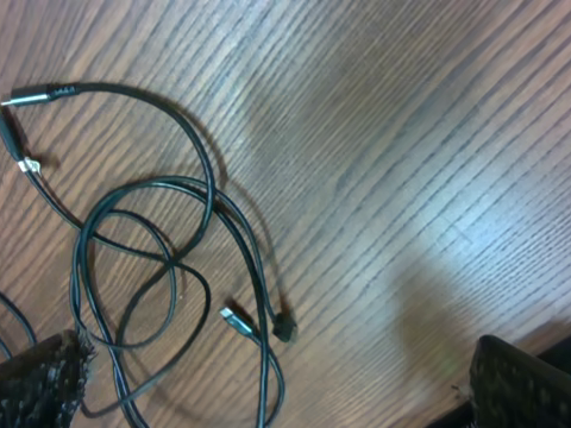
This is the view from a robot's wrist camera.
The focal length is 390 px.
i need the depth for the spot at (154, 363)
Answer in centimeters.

Around 31.3cm

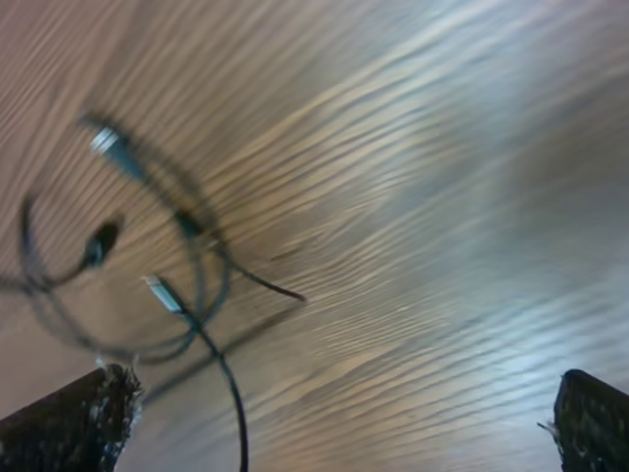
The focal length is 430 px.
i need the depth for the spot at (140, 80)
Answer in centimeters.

Around 29.7cm

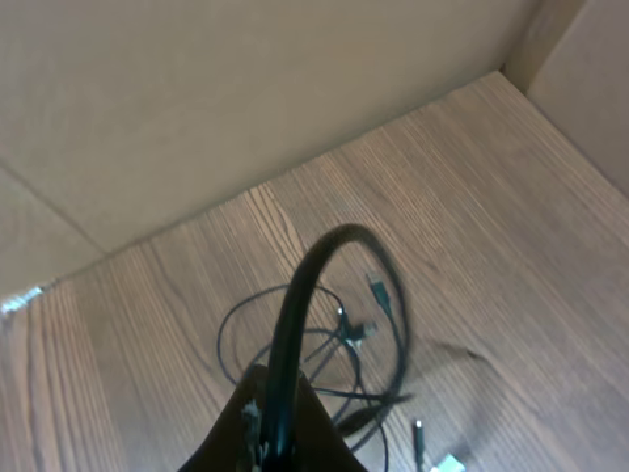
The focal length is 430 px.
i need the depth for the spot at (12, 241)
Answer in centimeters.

Around 43.2cm

